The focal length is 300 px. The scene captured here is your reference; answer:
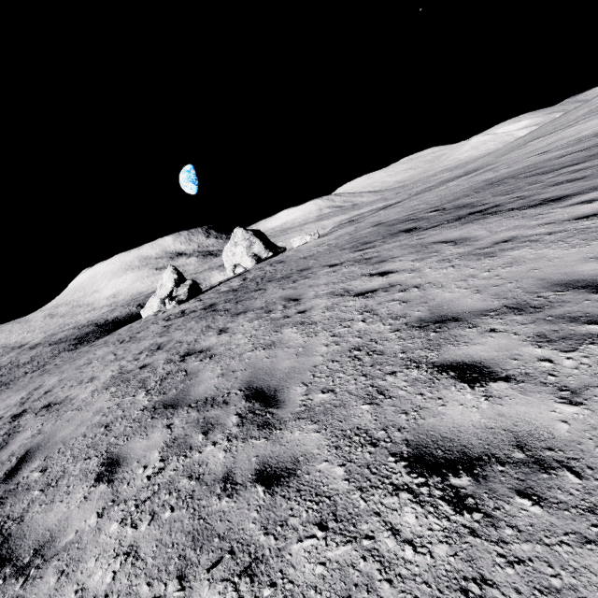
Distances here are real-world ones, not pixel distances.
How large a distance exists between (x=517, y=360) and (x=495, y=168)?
2171 centimetres

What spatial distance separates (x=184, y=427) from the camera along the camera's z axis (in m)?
3.80

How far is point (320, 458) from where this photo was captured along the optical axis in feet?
8.23

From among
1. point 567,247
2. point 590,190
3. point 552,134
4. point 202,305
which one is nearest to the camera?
point 567,247

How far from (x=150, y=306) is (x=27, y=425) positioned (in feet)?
114

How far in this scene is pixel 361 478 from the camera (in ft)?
7.18

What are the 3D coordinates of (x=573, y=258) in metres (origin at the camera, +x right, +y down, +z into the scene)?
(3.70, -0.55, 4.04)

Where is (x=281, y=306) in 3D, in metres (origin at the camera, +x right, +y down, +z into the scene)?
(-0.43, 0.18, 7.52)

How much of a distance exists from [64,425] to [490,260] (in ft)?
26.6

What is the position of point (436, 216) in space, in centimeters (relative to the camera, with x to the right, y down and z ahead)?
(523, -314, 1135)

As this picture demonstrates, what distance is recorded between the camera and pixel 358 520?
75.7 inches

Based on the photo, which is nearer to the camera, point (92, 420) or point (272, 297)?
point (92, 420)

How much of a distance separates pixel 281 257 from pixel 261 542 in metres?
23.0

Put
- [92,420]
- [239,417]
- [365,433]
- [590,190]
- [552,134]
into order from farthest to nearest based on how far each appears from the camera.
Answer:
[552,134], [590,190], [92,420], [239,417], [365,433]

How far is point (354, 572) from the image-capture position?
1675 mm

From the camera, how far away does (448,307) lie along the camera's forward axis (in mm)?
4094

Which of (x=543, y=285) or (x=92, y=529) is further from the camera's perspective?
(x=543, y=285)

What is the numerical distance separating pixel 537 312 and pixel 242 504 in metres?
3.49

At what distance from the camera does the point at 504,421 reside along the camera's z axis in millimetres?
2189

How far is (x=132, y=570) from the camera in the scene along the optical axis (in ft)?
7.18

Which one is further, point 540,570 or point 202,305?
point 202,305

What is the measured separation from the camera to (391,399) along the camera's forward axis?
2.87 m

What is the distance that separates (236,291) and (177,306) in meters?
8.69
